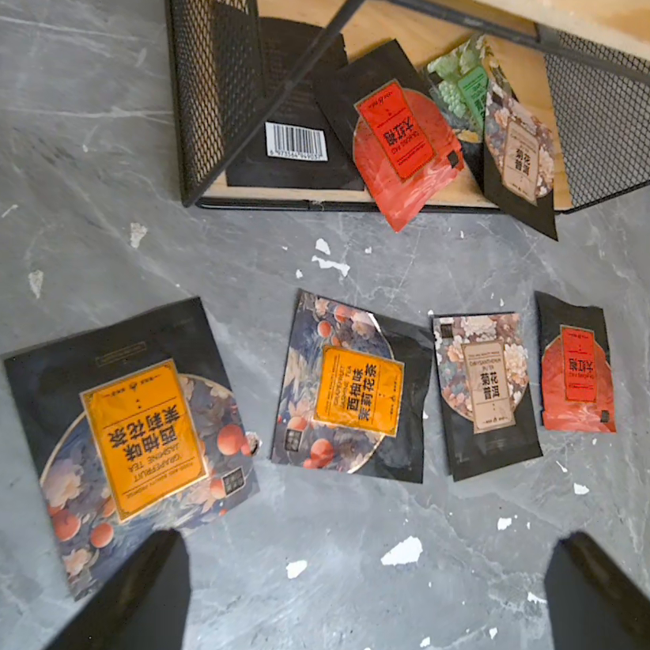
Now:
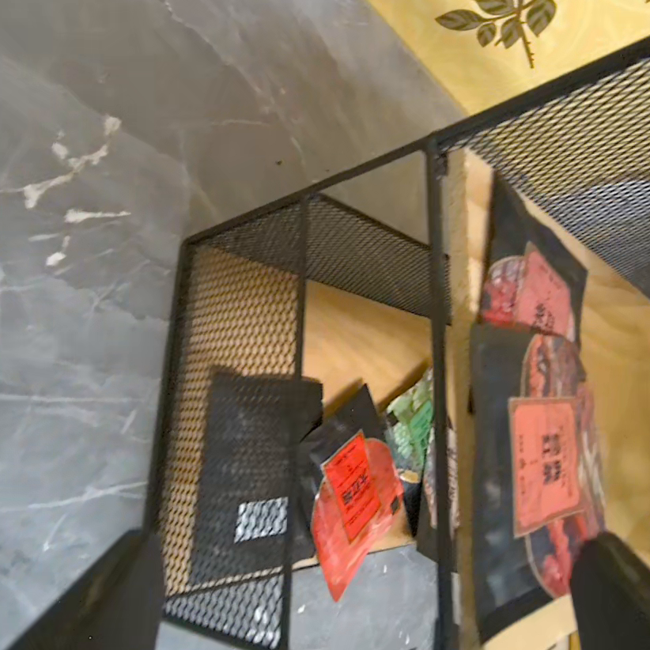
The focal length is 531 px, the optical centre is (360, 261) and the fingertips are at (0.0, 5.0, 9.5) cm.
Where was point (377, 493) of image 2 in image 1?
[429, 142]
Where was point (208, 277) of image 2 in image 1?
out of view
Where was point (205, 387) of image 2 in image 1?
[208, 20]
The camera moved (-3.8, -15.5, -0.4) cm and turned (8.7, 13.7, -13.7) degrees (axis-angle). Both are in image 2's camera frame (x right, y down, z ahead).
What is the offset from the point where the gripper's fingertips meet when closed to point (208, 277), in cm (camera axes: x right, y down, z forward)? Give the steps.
In image 1: out of view, so can't triangulate
Depth by eye ≈ 27.4 cm
Right of the camera = (x − centre x) × depth ÷ focal length = (208 − 360) × 27.4 ÷ 531 = -7.8 cm
Down from the camera = (y − centre y) × depth ÷ focal length = (277 − 261) × 27.4 ÷ 531 = 0.8 cm
Offset = (right, down, depth) − fingertips = (-7.8, 0.8, 27.4) − (0.0, 5.0, 9.5) = (-7.8, -4.2, 17.9) cm
If I closed now, would that point be between the fingertips? no
